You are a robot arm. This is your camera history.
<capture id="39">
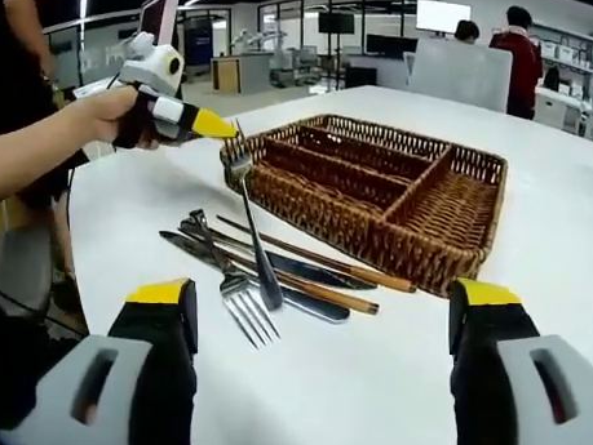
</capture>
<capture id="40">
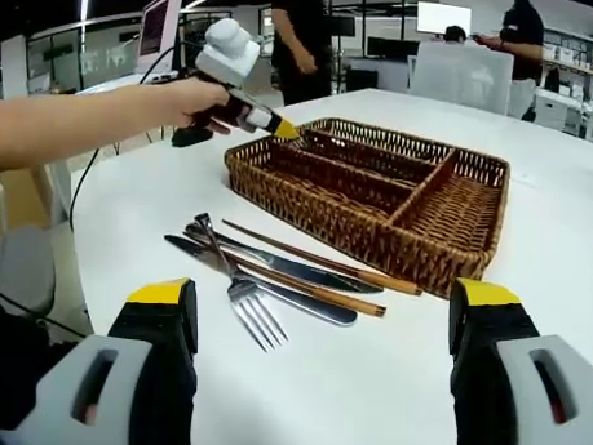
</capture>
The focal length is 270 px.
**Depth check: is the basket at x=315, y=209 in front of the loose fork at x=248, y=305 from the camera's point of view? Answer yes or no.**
No

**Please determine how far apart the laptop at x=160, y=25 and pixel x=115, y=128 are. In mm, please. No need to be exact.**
556 mm

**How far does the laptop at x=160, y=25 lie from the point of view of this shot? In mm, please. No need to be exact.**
543 mm

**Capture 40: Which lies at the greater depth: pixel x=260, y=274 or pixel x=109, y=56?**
Pixel x=109, y=56

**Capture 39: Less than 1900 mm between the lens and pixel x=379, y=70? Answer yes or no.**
No

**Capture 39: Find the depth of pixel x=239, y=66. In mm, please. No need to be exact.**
4113 mm

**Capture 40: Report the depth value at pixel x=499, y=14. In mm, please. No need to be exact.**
2542 mm

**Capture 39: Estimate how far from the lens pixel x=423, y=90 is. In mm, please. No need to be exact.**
975 mm

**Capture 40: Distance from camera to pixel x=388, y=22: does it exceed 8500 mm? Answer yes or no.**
No

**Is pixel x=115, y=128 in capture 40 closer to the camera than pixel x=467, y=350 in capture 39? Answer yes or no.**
No

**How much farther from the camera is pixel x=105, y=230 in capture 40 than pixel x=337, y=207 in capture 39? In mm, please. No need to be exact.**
61 mm

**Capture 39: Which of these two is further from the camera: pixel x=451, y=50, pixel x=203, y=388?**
Pixel x=451, y=50

